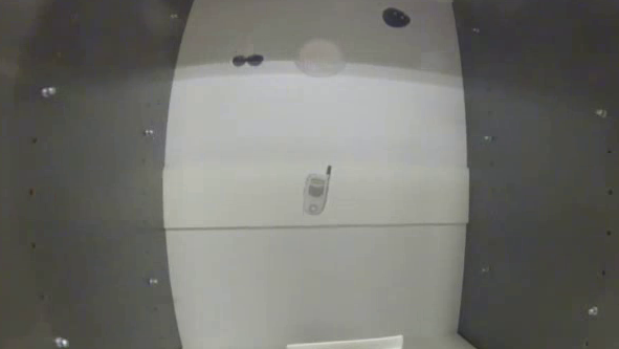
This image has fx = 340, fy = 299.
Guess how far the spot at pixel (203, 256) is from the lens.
14.6 inches

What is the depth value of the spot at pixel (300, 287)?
14.7 inches

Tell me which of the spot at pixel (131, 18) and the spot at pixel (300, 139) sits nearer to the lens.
the spot at pixel (131, 18)

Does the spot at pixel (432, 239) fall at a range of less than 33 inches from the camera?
yes

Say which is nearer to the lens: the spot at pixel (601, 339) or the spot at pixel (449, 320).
the spot at pixel (601, 339)

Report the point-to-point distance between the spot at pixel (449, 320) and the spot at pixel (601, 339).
10.0 inches

